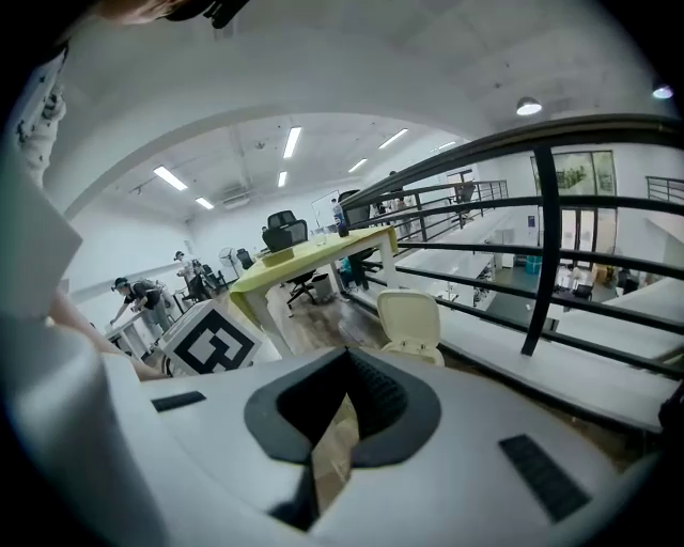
depth to the lid at (412, 317) (cm) = 44.8
relative depth point (230, 244) wrt point (342, 332) (cm) = 343.0
point (460, 192) camera range (cm) = 289.1
Distance (point (346, 250), the lid at (412, 317)) (cm) = 42.8
measured depth of point (340, 207) (cm) = 90.8
point (370, 329) z distance from camera (cm) = 123.1
range to point (346, 250) (cm) = 75.3
point (370, 329) ↔ point (377, 240) distance (cm) = 74.9
